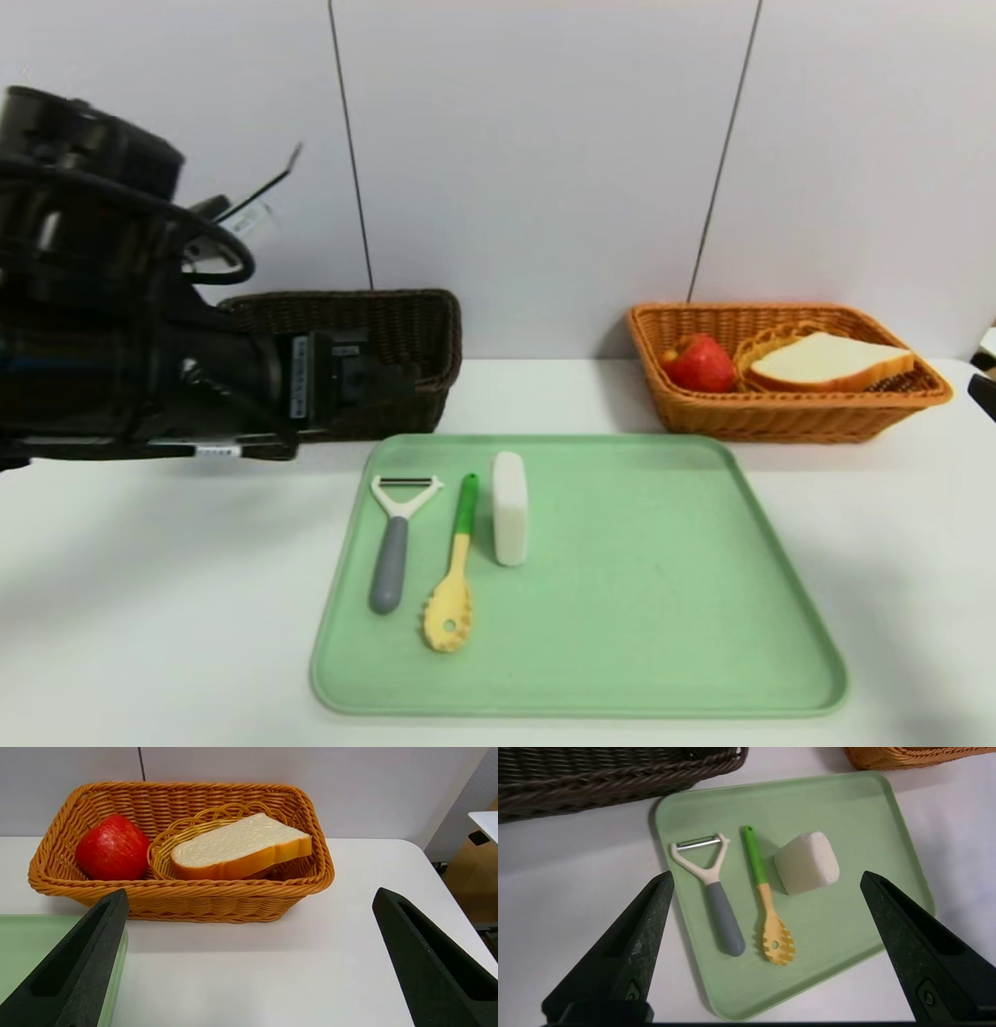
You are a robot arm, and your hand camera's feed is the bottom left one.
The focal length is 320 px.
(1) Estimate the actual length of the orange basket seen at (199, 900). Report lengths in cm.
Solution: 29.6 cm.
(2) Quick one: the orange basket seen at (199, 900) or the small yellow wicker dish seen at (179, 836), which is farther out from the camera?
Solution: The small yellow wicker dish.
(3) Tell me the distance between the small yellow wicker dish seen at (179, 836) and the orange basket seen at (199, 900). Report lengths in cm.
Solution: 10.7 cm.
